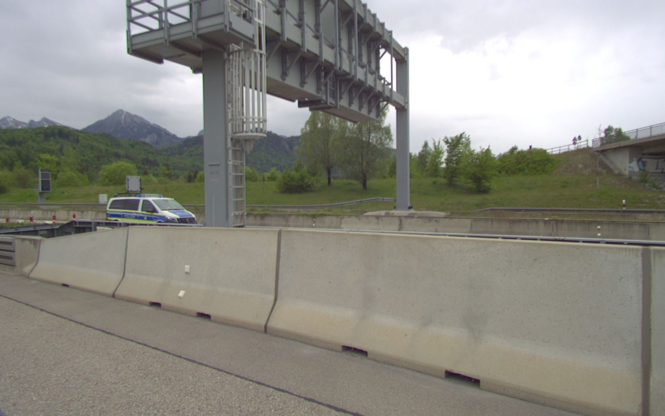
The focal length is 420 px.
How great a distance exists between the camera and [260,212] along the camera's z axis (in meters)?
27.9

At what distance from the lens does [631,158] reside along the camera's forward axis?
52.5 metres

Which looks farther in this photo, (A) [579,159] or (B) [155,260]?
(A) [579,159]

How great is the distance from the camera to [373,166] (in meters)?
49.5

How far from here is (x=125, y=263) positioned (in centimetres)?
696

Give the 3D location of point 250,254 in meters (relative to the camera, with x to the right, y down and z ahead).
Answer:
(-1.02, 0.56, 5.25)

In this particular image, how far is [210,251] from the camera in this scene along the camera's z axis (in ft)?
18.8

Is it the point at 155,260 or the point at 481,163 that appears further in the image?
the point at 481,163

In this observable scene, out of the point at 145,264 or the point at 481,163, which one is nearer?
the point at 145,264

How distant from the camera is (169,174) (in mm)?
66118

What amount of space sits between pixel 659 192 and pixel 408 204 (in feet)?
115

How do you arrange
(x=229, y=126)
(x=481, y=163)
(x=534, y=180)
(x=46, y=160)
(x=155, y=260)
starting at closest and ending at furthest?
(x=155, y=260)
(x=229, y=126)
(x=481, y=163)
(x=534, y=180)
(x=46, y=160)

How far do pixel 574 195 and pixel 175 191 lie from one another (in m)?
54.2

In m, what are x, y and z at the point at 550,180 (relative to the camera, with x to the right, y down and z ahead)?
(27.00, -3.39, 52.96)

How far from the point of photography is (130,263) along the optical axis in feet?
22.6

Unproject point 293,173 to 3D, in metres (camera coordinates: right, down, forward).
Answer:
(-5.19, -4.47, 56.15)

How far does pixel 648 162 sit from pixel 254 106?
2300 inches

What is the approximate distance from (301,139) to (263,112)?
50927 millimetres

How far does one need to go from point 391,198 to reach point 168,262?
4343 cm

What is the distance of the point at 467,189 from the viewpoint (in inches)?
2035

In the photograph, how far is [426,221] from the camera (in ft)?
71.4

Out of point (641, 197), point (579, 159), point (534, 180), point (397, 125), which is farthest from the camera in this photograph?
point (579, 159)

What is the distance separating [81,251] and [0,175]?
301 feet
